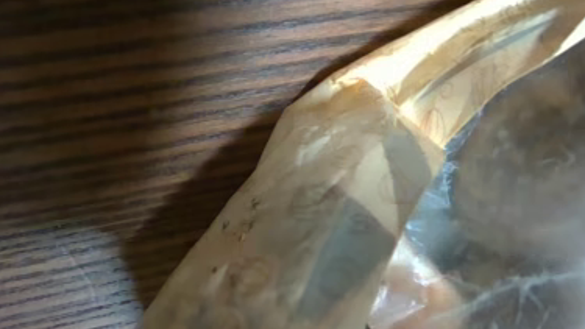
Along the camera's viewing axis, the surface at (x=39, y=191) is nine centimetres out.
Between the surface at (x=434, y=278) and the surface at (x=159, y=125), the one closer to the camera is the surface at (x=159, y=125).
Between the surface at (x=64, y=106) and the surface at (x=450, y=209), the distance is eight centimetres.
